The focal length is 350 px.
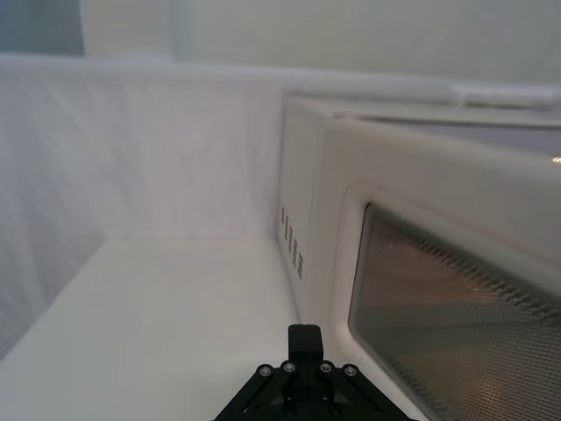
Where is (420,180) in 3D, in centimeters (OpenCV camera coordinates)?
(8.2, -1.8, 20.9)

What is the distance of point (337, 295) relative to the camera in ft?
1.03

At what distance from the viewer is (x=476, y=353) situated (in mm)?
196

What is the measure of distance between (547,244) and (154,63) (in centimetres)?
52.7

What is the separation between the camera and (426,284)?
0.22 m

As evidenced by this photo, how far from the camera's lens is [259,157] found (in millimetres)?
584

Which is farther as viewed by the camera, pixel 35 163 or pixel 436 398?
pixel 35 163

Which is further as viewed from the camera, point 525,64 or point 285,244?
point 525,64

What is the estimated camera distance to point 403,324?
0.806 feet

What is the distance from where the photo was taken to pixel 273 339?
0.40 m

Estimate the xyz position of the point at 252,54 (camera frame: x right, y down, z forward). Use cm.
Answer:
(-5.6, -27.6, 61.2)

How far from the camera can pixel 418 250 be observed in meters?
0.23

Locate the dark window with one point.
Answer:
(456,290)

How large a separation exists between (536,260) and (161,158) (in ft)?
1.72

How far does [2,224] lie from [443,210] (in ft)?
2.20

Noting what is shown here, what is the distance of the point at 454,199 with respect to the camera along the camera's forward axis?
18.8cm

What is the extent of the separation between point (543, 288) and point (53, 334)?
44.8cm
